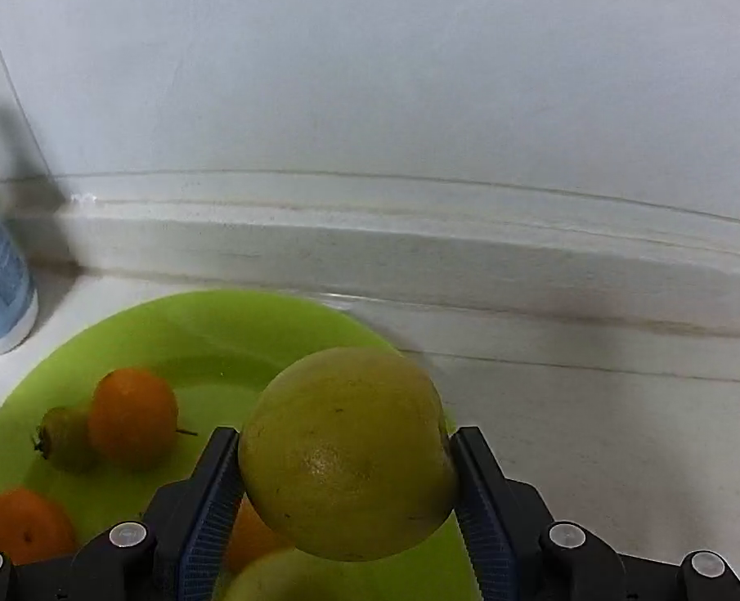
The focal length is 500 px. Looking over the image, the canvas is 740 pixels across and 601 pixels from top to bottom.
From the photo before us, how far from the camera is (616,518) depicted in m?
0.17

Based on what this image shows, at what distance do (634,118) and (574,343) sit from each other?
0.356 feet

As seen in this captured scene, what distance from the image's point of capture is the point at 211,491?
94 millimetres

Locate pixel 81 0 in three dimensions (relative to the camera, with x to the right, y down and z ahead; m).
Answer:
(-0.127, -0.135, 0.169)

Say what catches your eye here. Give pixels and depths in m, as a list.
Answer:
- plate [183, 329]: 0.226 m

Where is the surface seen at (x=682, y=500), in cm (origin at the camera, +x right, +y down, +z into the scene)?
(13.2, 8.3, 17.0)

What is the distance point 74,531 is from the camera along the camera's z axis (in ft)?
0.51

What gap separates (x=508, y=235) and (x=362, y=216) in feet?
0.22

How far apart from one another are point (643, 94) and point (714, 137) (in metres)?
0.04

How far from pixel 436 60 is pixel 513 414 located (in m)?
0.15

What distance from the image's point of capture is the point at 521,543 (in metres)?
0.08

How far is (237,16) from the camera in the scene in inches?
6.81

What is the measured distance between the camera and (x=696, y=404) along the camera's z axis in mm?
200

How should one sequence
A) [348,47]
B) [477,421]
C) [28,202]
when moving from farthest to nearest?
[28,202], [477,421], [348,47]

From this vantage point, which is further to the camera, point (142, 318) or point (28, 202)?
point (28, 202)

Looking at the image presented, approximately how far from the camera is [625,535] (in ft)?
0.54

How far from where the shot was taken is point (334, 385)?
0.346 feet

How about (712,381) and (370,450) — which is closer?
(370,450)
